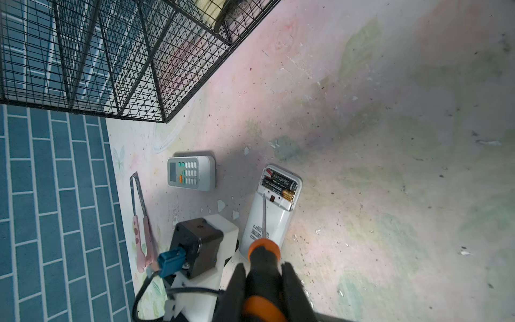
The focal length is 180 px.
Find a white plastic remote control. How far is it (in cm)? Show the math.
Pixel: (190, 170)
Endpoints: (191, 156), (191, 188)
Size in the image = 188 - 156 = 32 px
True size ≈ 5.3 cm
Distance from the camera = focal length * true size / size in the image = 180 * 5.3 / 32 = 29.8 cm
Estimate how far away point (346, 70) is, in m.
0.182
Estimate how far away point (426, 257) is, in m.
0.152
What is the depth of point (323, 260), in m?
0.204
